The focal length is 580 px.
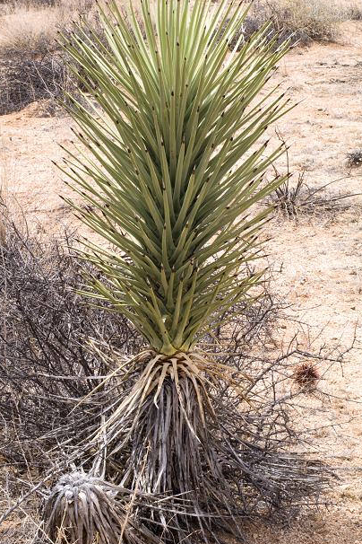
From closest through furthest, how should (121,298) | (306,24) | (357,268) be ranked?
(121,298)
(357,268)
(306,24)

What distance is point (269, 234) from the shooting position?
5.46 meters

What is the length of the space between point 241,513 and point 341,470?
0.64 meters

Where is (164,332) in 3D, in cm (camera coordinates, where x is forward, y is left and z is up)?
(209, 6, -22)

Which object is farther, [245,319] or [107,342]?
[245,319]

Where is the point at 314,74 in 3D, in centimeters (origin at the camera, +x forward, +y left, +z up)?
(978, -222, 329)

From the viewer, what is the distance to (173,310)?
85.2 inches

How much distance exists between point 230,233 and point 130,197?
0.39 metres

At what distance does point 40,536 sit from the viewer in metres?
2.19

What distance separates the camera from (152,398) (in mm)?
2278

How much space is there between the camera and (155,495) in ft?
7.25

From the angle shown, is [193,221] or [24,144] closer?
[193,221]

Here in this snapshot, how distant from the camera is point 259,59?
2118 millimetres

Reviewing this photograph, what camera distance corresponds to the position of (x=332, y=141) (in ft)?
24.1

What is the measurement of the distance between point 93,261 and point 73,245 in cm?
234

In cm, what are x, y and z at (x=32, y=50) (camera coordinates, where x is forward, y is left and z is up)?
(979, 249, 370)

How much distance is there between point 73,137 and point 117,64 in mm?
6107

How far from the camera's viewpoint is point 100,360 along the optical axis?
2.84 meters

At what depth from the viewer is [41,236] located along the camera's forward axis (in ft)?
15.7

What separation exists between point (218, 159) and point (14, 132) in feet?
22.0

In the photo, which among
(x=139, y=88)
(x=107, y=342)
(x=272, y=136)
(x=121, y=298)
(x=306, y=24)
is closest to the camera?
(x=139, y=88)

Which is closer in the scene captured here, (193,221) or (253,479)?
(193,221)

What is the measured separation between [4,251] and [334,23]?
9.52m
